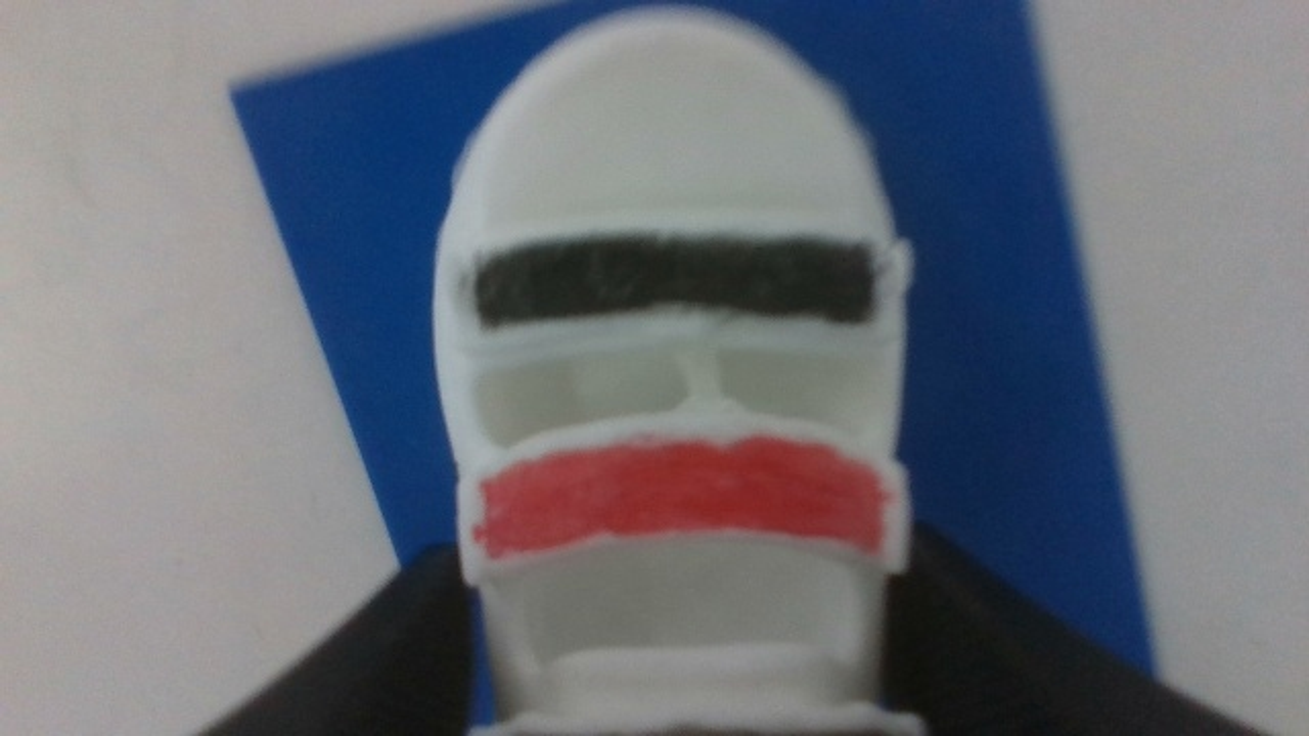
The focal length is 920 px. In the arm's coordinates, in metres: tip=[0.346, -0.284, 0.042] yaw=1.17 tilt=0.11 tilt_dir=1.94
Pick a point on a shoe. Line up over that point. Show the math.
Shoe: at (675, 350)
Where the gripper would land: (672, 548)
Gap right in the picture ≈ -0.001 m
Gap up in the picture ≈ 0.038 m
Picture right, in the arm's axes = (cos(yaw), sin(yaw)) = (cos(1.17), sin(1.17)) = (0.390, 0.921)
Picture up, in the arm's axes = (-sin(yaw), cos(yaw)) = (-0.921, 0.390)
Move = gap right × picture right + gap up × picture up = -0.001 × (0.390, 0.921) + 0.038 × (-0.921, 0.390) = (-0.035, 0.014) m
Target = tip + move = (0.346, -0.284) + (-0.035, 0.014) = (0.311, -0.270) m
Distance to move = √((-0.035)² + 0.014²) = 0.038 m
Already lined up (within 0.02 m)? 0.038 ≥ 0.02, so no
